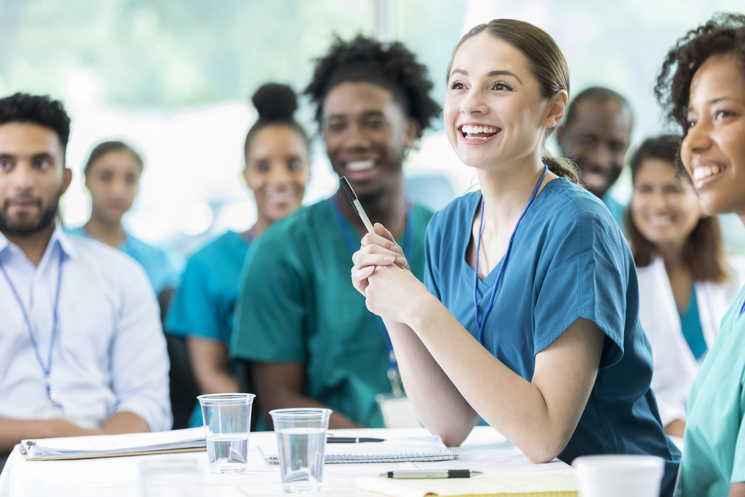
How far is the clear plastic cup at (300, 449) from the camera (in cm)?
355.7
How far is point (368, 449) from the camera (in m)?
3.768
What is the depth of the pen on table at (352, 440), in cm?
386.0
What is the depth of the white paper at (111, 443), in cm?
384.4
